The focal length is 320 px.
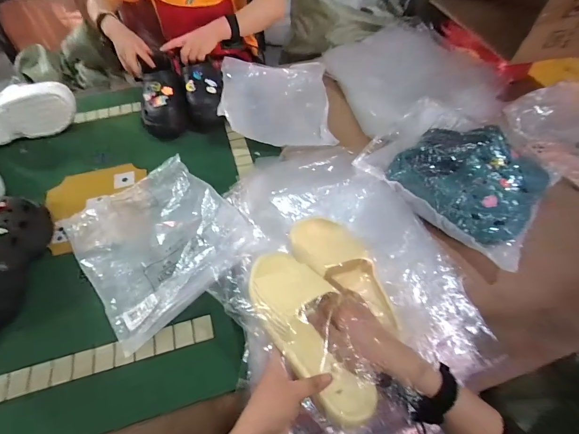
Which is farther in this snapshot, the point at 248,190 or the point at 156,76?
the point at 156,76

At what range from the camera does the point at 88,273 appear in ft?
1.83

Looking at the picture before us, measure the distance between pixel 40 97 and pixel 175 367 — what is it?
67.8 cm

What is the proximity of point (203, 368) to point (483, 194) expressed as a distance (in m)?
0.56

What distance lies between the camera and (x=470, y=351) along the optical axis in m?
0.46

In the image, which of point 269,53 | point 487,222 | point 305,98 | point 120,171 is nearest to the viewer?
point 487,222

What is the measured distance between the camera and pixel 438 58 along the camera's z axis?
2.807 feet

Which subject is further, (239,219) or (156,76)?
(156,76)

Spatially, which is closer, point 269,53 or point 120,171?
point 120,171

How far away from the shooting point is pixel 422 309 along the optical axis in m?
0.49

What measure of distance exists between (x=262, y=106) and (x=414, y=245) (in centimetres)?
51.3

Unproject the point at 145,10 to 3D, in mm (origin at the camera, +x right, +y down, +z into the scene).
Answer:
(-509, -729, 1111)

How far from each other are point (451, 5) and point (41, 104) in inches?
44.29

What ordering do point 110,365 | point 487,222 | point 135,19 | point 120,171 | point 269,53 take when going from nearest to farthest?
point 110,365 → point 487,222 → point 120,171 → point 135,19 → point 269,53

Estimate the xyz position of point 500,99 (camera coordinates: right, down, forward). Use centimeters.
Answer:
(48.7, -27.1, 73.0)

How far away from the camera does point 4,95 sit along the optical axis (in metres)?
0.72

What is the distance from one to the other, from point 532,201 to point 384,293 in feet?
1.05

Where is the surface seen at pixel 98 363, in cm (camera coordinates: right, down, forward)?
(-29.3, 22.5, 48.4)

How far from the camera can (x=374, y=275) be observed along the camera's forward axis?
511mm

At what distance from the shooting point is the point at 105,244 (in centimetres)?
59.1

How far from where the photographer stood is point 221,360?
49.6 centimetres

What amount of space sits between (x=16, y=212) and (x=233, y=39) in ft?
2.16

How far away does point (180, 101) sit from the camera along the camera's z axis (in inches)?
29.25
